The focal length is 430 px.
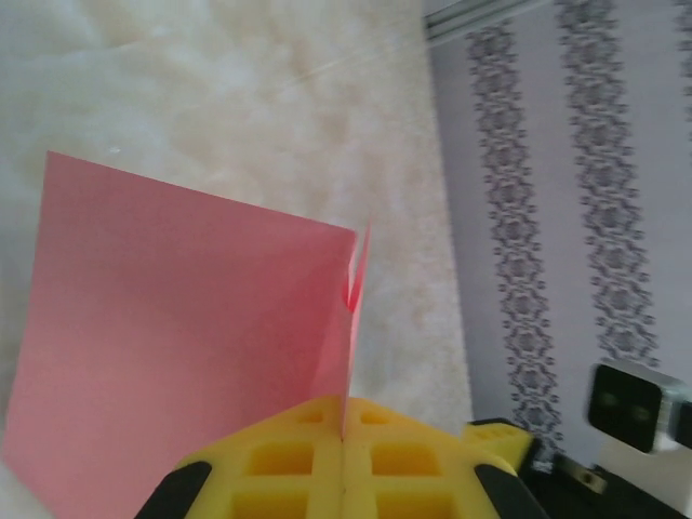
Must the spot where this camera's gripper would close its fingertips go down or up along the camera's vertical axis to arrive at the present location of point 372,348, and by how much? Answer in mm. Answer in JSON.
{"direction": "down", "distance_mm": 44}

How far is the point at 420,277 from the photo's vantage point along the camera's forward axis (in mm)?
508

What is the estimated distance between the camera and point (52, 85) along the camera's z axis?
0.588ft

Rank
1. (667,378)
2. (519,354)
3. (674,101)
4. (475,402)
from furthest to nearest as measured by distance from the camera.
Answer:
(475,402)
(519,354)
(674,101)
(667,378)

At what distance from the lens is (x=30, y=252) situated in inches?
6.55

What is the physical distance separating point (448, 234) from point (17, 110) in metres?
0.531

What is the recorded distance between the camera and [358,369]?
367mm

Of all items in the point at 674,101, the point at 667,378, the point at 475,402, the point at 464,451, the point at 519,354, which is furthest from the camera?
the point at 475,402

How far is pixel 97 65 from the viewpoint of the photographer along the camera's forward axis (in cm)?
19.7

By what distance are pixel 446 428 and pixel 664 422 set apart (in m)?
0.346

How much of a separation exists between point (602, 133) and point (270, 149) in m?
0.534

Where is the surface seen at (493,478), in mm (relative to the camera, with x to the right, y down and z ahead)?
(22, 31, 60)

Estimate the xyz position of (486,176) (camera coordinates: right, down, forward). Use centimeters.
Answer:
(24.0, -14.1, 69.3)

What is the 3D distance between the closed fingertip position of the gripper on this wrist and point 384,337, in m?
0.325

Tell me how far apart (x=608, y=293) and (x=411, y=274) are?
33.5 cm

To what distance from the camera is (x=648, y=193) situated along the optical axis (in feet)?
1.901

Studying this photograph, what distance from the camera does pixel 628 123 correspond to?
0.586 m

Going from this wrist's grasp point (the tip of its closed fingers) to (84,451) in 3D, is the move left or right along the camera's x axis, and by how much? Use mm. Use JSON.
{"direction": "left", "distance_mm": 93}

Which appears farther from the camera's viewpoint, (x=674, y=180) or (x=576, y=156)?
(x=576, y=156)

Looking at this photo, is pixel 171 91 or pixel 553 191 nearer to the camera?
pixel 171 91

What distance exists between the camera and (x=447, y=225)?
24.18 inches

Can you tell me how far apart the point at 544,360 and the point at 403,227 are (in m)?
0.367

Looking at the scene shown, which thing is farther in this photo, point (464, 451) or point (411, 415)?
point (411, 415)

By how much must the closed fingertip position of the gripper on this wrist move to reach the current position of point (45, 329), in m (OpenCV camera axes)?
(-0.106, -0.011, 0.057)

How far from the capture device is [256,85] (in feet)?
0.957

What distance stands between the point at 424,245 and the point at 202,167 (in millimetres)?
341

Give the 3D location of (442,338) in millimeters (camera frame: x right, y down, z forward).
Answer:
(134, 98, 552)
